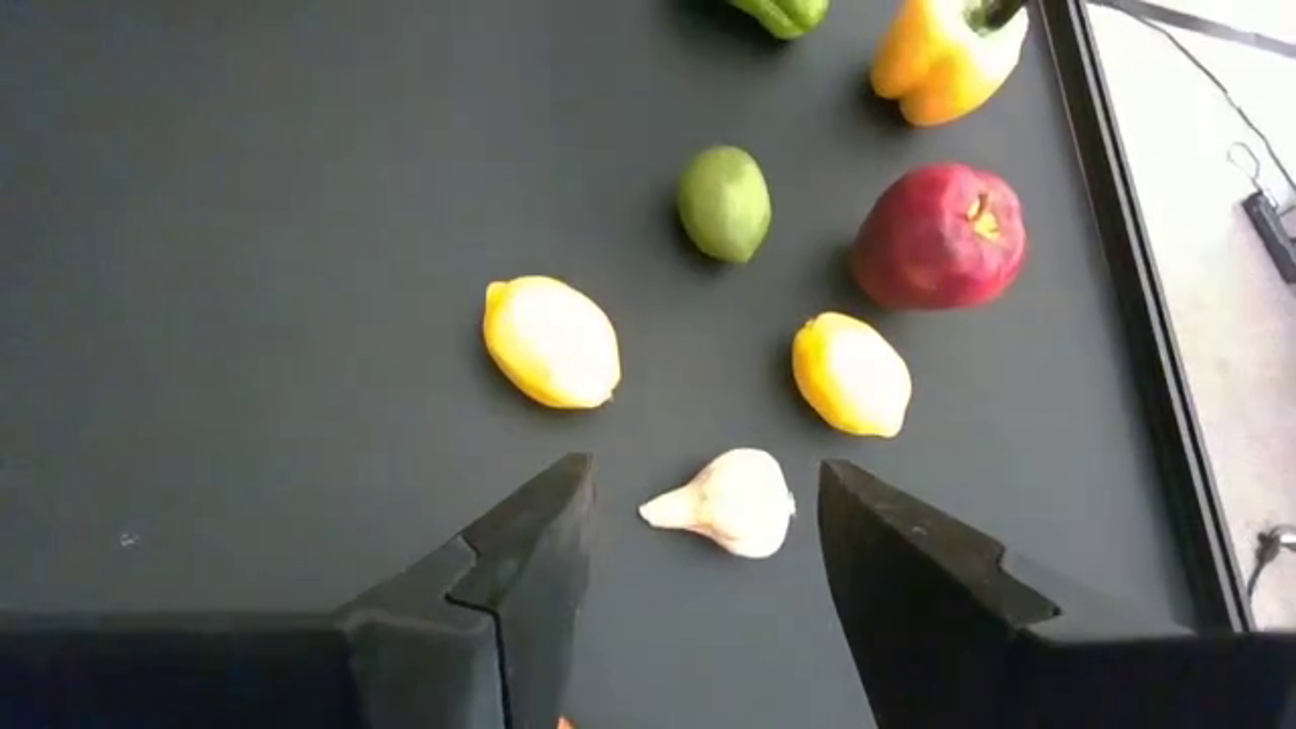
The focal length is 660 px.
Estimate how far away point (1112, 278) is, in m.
0.452
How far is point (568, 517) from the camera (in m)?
0.082
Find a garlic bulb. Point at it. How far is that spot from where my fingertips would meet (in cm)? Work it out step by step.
Where the fingertips would meet: at (716, 479), depth ≈ 10.9 cm
Garlic bulb: at (721, 503), depth ≈ 28.9 cm
Forward = object depth − fingertip depth = 28.9 − 10.9 = 18.0 cm
Right of the fingertips ≈ 2.0 cm
Down from the fingertips ≈ 4.1 cm
Distance = √(forward² + right² + down²) = √(18.0² + 2.0² + 4.1²) = 18.6 cm
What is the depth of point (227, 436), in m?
0.268
